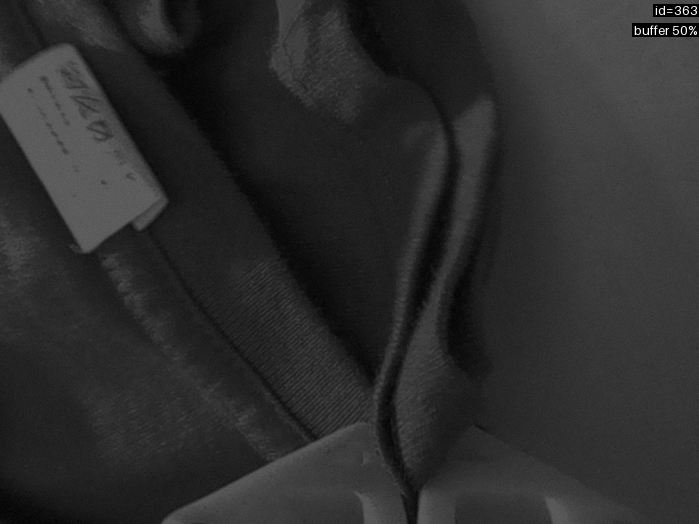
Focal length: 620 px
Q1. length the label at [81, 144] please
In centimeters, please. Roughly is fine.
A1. 3 cm

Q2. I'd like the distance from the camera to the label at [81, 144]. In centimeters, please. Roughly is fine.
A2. 10 cm

